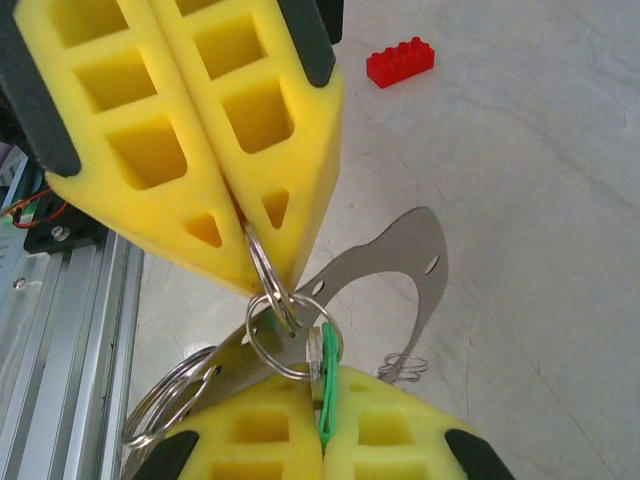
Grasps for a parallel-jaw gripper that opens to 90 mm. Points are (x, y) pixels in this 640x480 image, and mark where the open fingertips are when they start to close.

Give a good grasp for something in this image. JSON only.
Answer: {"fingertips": [[357, 66], [393, 89]]}

